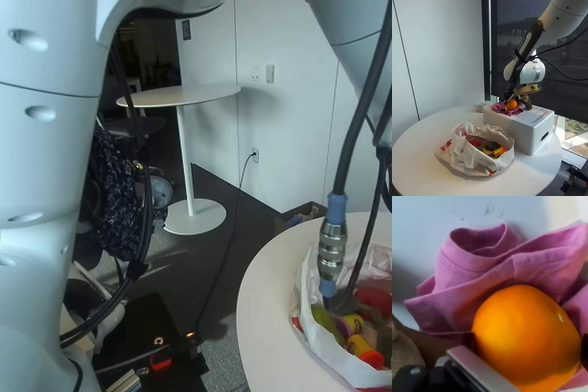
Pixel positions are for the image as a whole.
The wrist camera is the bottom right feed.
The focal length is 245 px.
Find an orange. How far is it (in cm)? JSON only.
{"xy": [524, 336], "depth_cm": 13.9}
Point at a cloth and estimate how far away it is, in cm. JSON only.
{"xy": [483, 265], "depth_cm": 14.9}
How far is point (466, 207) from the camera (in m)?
0.158
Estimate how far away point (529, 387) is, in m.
0.146
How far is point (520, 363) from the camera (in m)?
0.139
